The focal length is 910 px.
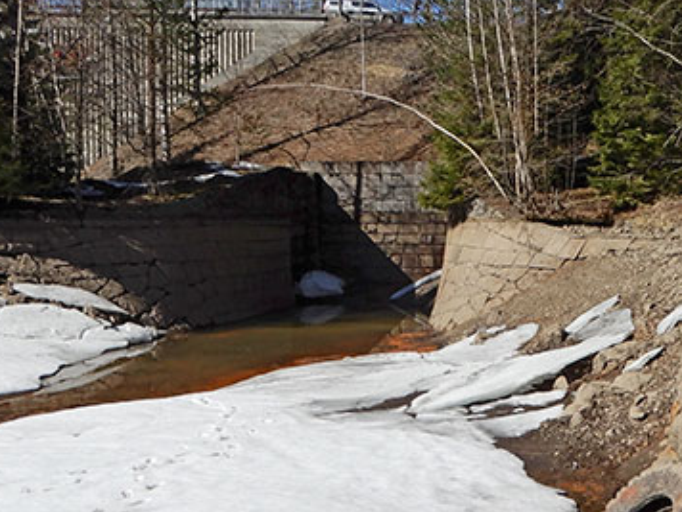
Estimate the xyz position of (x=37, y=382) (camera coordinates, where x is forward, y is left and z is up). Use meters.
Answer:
(12.70, 3.97, -1.69)

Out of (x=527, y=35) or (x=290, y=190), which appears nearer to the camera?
(x=527, y=35)

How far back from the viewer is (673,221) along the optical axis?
13715 millimetres

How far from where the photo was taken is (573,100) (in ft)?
59.0

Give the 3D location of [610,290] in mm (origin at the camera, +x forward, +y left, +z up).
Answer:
(10410, -3165, -403)

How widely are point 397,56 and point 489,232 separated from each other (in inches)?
717

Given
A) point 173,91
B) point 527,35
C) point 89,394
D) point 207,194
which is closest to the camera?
point 89,394

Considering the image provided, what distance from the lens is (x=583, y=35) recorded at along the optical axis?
1885cm

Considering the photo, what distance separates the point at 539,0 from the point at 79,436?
41.6 feet

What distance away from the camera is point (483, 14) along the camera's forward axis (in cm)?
1737

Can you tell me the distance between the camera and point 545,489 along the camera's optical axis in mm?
5991

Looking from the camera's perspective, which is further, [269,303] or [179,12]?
[179,12]

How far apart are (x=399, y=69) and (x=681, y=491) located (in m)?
27.6

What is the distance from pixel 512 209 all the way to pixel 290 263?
701 centimetres

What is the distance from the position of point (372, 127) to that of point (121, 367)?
1573 centimetres

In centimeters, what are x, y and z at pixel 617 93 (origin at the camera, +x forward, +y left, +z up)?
(1688, -525, 309)

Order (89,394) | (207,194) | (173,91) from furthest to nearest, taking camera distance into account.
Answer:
(173,91), (207,194), (89,394)

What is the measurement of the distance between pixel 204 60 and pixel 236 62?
111cm

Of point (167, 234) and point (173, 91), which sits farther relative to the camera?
point (173, 91)

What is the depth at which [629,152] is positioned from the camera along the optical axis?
16.8 m

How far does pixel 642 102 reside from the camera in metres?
16.4

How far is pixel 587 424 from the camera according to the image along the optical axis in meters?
7.01

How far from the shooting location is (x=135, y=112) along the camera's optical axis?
24.1 meters
